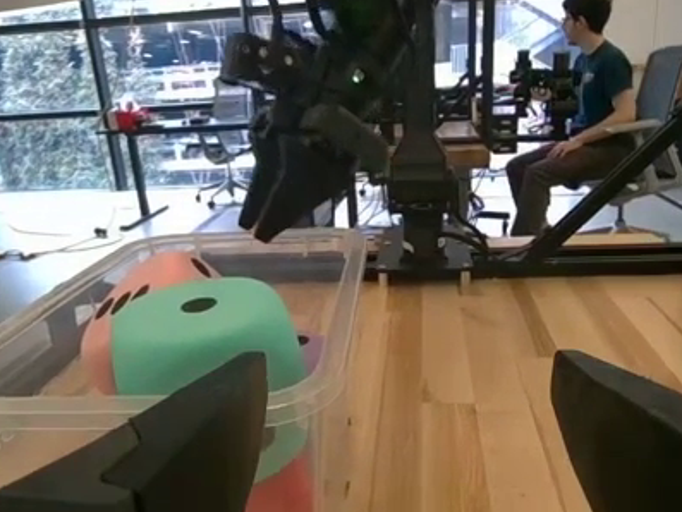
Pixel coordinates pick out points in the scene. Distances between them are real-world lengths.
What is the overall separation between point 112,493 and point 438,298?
2.104 ft

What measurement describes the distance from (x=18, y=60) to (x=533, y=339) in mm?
4999

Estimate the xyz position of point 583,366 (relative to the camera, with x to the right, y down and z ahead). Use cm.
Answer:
(4.2, 1.9, 9.3)

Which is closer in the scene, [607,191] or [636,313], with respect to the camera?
[636,313]

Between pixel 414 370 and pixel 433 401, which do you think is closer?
pixel 433 401

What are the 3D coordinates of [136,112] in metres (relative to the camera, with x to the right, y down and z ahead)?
(-1.496, -1.050, 4.185)

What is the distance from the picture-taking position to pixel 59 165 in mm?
4631

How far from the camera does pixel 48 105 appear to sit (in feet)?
14.817

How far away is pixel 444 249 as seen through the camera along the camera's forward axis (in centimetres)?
74.1

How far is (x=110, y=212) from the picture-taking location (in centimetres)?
446.2

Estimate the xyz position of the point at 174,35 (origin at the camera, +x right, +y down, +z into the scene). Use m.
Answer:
(-1.235, -1.639, 4.246)

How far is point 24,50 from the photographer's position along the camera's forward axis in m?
4.424

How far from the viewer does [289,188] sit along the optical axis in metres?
0.387

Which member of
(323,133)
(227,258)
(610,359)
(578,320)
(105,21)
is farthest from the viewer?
(105,21)

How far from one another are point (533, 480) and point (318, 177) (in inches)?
9.95

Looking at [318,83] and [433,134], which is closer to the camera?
[318,83]

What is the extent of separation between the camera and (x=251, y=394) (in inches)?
3.64

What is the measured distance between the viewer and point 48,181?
467.0cm

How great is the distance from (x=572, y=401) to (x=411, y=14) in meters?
0.372

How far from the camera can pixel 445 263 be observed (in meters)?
0.726

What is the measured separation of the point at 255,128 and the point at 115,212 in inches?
170.61

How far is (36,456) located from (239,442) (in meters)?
0.178

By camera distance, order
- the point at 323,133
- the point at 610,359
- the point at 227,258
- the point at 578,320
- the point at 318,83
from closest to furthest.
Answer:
the point at 323,133, the point at 318,83, the point at 227,258, the point at 610,359, the point at 578,320
